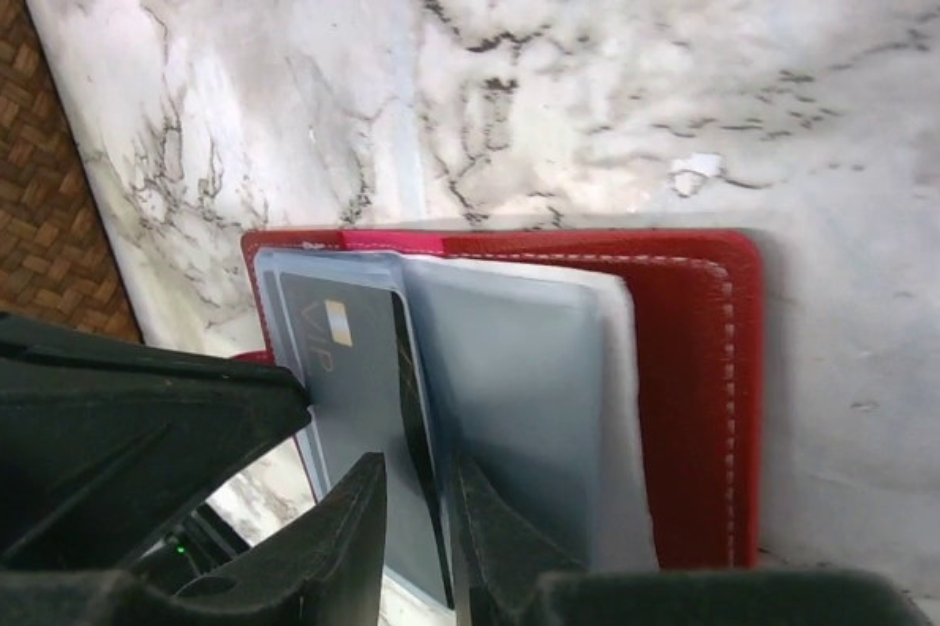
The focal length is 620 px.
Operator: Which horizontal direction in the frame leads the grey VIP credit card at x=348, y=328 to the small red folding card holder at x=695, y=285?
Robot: right
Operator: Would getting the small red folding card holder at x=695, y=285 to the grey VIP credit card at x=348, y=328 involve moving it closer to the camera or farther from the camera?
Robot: farther
